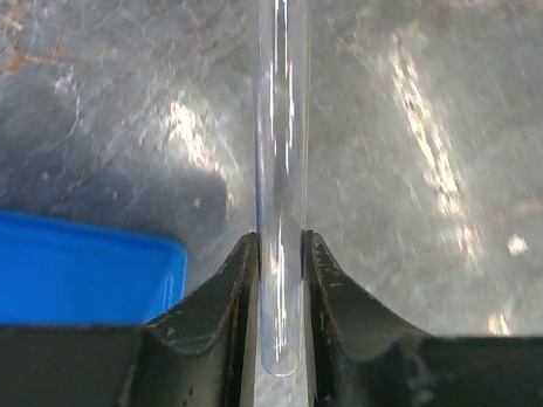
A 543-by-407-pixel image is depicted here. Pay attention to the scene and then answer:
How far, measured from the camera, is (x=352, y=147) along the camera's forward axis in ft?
0.591

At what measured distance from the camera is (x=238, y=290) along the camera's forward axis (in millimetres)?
98

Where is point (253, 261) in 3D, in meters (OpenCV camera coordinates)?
(-0.005, 0.015, 0.121)

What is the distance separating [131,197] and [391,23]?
0.401 ft

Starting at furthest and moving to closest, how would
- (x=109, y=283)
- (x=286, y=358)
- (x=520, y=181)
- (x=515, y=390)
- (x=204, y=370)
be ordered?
(x=286, y=358) → (x=520, y=181) → (x=109, y=283) → (x=204, y=370) → (x=515, y=390)

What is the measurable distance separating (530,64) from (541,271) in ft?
0.292

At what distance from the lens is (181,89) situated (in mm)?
175

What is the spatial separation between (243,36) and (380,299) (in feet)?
0.408

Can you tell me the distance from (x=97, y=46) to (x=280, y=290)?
0.390ft

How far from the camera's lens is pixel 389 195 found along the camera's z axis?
0.186 meters

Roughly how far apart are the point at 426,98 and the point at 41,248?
0.510ft

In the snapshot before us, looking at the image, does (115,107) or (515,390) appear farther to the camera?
(115,107)

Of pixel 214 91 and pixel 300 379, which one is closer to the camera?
pixel 214 91

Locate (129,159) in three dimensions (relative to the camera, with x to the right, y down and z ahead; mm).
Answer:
(-57, -18, 185)

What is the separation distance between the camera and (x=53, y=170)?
18.8 cm

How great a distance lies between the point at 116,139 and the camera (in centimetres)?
18.3

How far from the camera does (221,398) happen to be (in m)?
0.065

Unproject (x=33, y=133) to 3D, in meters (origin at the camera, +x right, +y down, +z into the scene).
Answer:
(-0.094, -0.028, 0.184)

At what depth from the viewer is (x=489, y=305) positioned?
0.202m

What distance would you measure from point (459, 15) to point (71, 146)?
6.16 inches

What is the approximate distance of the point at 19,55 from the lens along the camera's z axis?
6.83 inches

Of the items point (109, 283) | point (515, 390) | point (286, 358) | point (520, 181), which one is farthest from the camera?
point (286, 358)

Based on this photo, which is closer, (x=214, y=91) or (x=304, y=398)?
(x=214, y=91)
